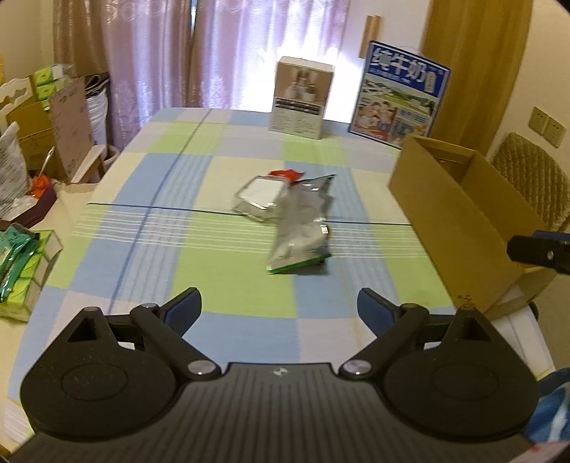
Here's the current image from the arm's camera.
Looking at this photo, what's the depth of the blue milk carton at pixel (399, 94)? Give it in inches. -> Around 23.1 inches
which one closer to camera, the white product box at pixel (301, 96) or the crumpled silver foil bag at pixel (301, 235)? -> The crumpled silver foil bag
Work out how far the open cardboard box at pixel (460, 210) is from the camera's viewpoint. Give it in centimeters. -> Around 31.6 centimeters
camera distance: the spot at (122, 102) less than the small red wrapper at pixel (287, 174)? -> No
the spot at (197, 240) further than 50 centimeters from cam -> No
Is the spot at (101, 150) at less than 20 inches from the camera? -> No
